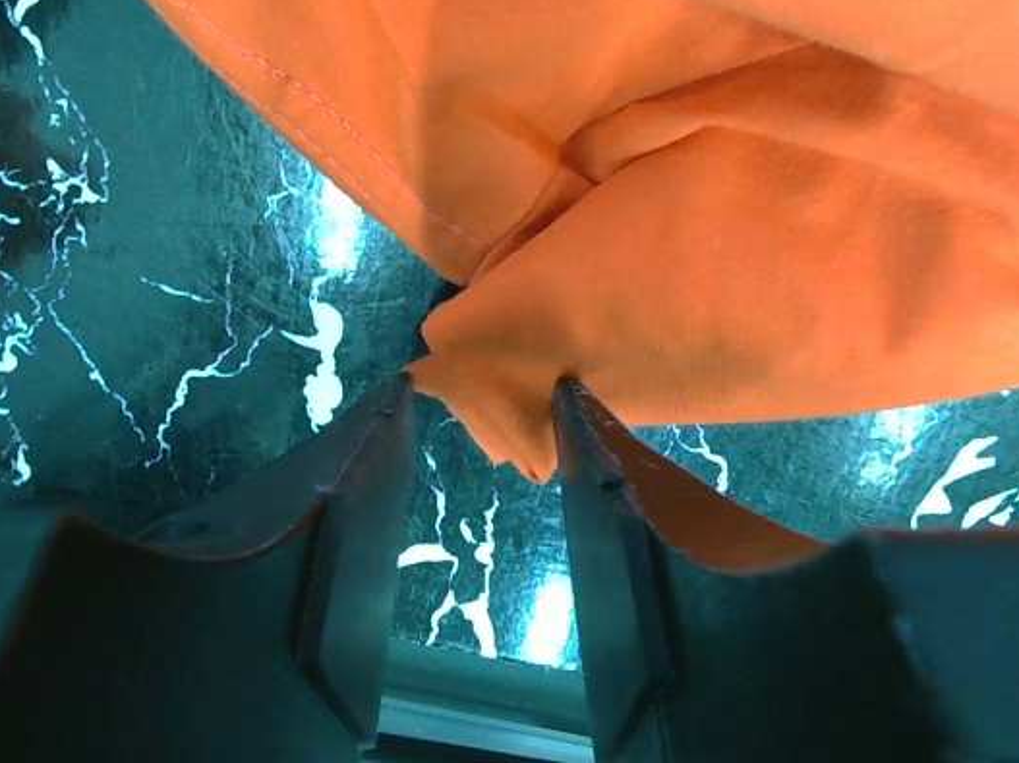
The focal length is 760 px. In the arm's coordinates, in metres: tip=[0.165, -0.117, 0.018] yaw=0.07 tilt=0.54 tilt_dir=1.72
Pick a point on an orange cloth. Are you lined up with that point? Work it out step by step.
Orange cloth: at (735, 111)
Where the gripper would land: (483, 400)
Offset right in the picture ≈ 0.040 m
Offset up in the picture ≈ 0.057 m
Picture right, in the arm's axes = (cos(yaw), sin(yaw)) = (cos(0.07), sin(0.07)) = (0.998, 0.070)
Picture up, in the arm's axes = (-sin(yaw), cos(yaw)) = (-0.070, 0.998)
Move = offset right × picture right + offset up × picture up = 0.040 × (0.998, 0.070) + 0.057 × (-0.070, 0.998) = (0.036, 0.060) m
New position = tip + move = (0.165, -0.117) + (0.036, 0.060) = (0.201, -0.057) m
Length of the move = √(0.036² + 0.060²) = 0.070 m
Lined up (within 0.02 m)? 0.070 ≥ 0.02, so no
